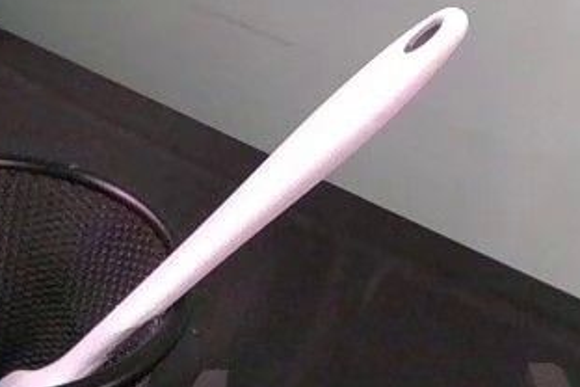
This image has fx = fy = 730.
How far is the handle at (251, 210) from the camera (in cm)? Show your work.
Physical size ≈ 1.1 cm
Edge pixels: (234, 191), (265, 226)
Size in pixels = √((265 − 234)² + (226 − 191)²) = 47 px
Distance = focal length × physical size / size in pixels = 730 × 1.1 / 47 = 17.1 cm
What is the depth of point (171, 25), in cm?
78.0
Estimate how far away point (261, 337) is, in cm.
32.2
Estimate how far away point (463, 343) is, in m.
0.35
